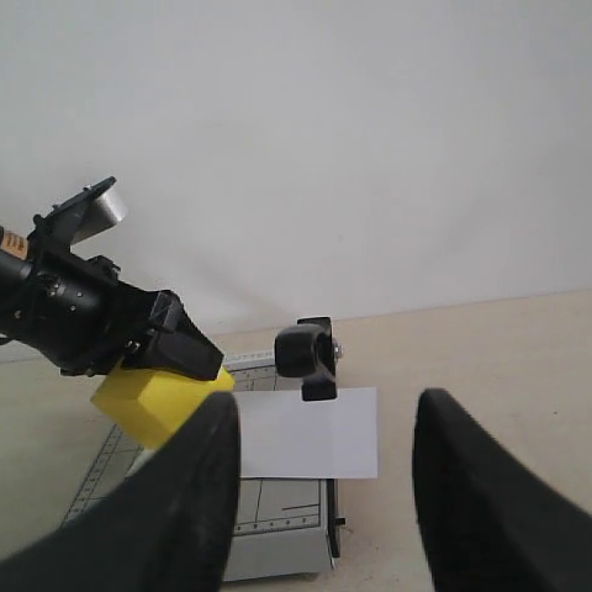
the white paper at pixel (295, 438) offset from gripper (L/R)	left by 2.2 cm
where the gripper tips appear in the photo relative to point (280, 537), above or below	above
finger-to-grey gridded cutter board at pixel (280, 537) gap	28.2 cm
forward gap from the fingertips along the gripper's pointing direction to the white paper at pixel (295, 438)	28.2 cm
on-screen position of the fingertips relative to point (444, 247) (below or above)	below
